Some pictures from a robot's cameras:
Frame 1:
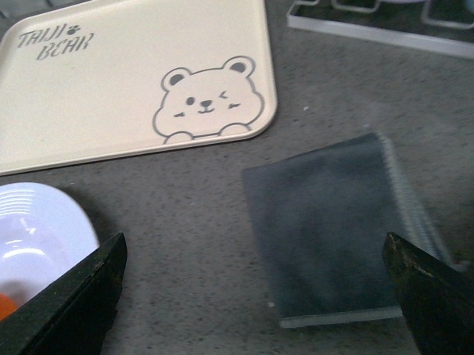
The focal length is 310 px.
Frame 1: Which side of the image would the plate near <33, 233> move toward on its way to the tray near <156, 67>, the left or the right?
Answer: Right.
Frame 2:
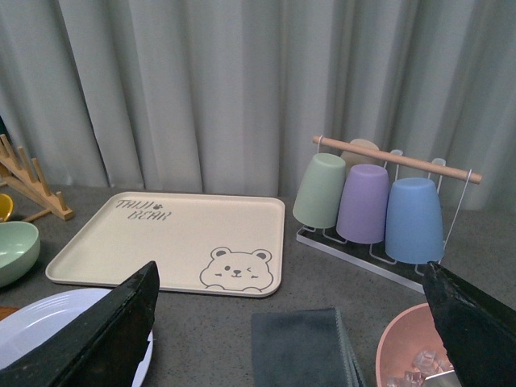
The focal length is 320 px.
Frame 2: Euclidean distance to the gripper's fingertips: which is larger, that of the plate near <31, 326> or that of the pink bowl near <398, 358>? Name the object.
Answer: The plate.
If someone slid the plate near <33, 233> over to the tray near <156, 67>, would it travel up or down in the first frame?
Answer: Up.
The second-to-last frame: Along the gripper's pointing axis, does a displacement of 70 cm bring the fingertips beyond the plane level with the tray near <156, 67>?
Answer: Yes.
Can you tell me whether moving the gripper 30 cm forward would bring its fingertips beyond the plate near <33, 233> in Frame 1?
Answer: Yes.
